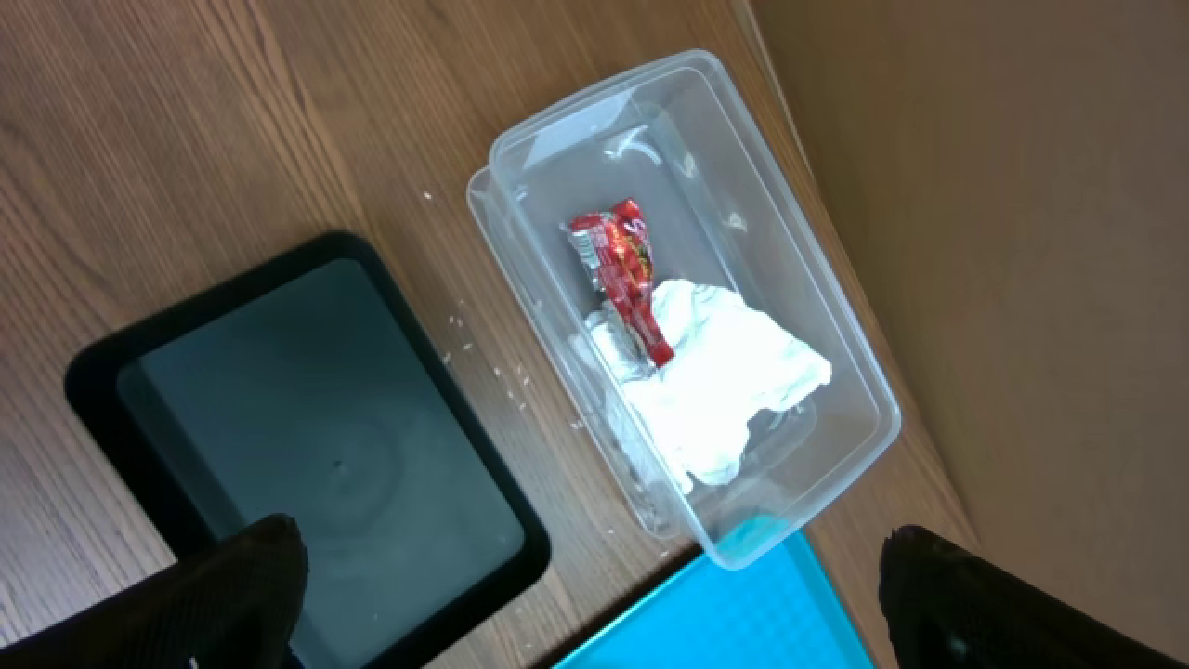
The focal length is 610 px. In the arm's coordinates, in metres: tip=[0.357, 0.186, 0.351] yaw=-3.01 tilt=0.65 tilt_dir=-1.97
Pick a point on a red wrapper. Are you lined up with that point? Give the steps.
Red wrapper: at (608, 233)
Spot straight below the gripper: (414, 427)
Error right in the picture ≈ 0.138 m
Error up in the picture ≈ 0.149 m
Picture right, in the arm's axes = (cos(yaw), sin(yaw)) = (cos(-3.01), sin(-3.01)) = (-0.991, -0.131)
Picture up, in the arm's axes = (-sin(yaw), cos(yaw)) = (0.131, -0.991)
Move = error right × picture right + error up × picture up = 0.138 × (-0.991, -0.131) + 0.149 × (0.131, -0.991) = (-0.117, -0.166) m
Target = tip + move = (0.357, 0.186) + (-0.117, -0.166) = (0.240, 0.020) m
Length of the move = √((-0.117)² + (-0.166)²) = 0.203 m
Lined up (within 0.02 m)? 0.203 ≥ 0.02, so no
